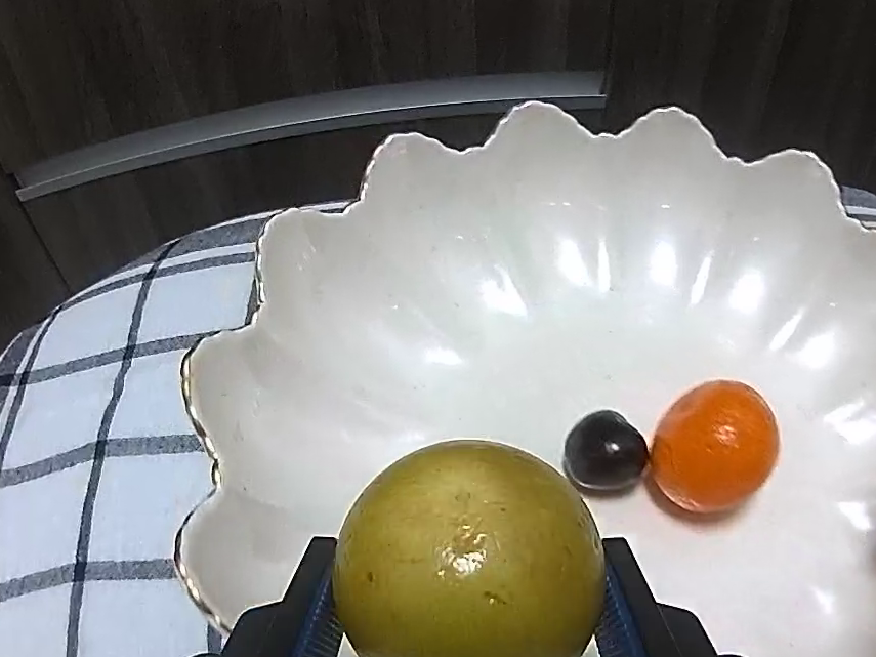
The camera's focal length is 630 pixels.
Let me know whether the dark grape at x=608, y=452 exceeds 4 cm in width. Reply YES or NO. NO.
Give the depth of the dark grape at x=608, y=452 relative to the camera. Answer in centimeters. About 19.7 cm.
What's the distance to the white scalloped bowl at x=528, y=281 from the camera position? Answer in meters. About 0.258 m.
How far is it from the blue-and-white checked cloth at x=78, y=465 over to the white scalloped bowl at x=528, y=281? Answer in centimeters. About 20.5 cm.
